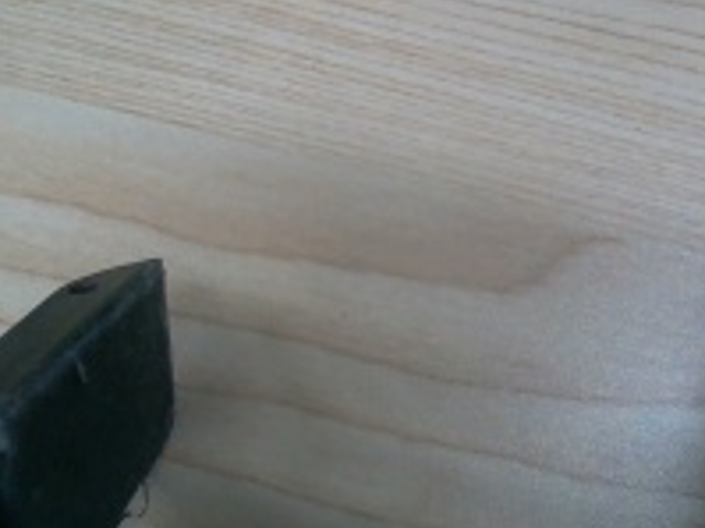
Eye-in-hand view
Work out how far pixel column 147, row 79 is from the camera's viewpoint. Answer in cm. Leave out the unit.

13.2

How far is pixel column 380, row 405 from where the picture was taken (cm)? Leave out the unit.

10.3

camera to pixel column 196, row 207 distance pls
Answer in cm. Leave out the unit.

12.0

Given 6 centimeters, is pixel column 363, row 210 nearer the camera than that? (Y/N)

N

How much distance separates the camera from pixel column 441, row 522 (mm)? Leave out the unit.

96

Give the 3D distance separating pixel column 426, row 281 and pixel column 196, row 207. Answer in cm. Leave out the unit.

3.7

